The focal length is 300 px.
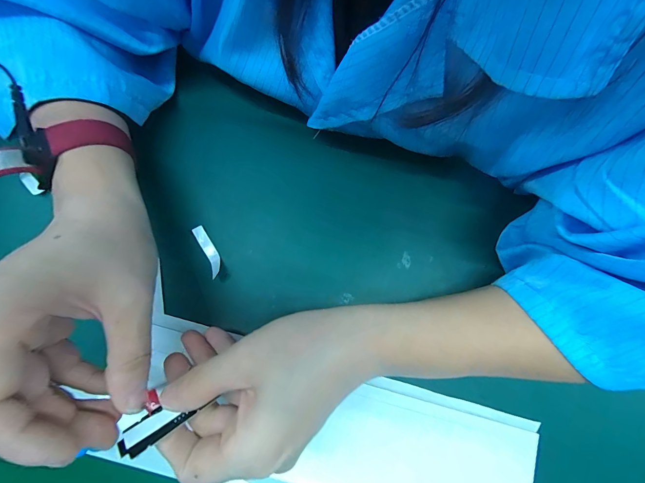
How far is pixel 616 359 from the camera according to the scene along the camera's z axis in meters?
0.148

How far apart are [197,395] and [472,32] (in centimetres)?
21.8

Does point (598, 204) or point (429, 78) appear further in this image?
point (429, 78)

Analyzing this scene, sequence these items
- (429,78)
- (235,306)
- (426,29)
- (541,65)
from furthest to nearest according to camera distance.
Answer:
(235,306) → (429,78) → (426,29) → (541,65)

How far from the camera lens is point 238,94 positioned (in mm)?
263

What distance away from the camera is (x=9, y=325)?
113 mm

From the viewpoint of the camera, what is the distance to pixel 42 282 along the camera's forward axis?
4.88 inches

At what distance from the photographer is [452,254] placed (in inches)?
8.95

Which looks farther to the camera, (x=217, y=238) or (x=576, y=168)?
(x=217, y=238)

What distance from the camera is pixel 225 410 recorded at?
166 mm

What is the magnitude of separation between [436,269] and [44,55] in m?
0.287

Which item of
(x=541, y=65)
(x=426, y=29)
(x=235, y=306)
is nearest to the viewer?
(x=541, y=65)

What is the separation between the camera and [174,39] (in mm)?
232

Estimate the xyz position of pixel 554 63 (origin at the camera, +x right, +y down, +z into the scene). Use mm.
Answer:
(94, -72, 123)

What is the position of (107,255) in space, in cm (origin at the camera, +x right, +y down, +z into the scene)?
(-10.3, 0.7, 14.6)

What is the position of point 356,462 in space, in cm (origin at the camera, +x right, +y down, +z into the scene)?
(2.2, 14.5, 19.9)

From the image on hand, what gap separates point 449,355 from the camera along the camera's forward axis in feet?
0.519

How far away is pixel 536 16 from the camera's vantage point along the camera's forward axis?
0.114 meters

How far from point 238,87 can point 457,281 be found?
240 mm

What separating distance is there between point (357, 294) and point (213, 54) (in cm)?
20.8

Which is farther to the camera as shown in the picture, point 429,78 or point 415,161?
point 415,161
